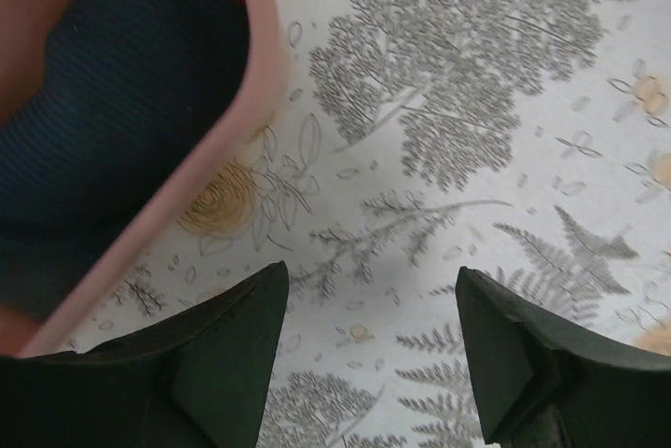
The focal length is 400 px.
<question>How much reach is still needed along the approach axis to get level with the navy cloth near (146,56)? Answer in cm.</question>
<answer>1.9</answer>
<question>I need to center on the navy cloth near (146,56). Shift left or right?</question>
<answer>left</answer>
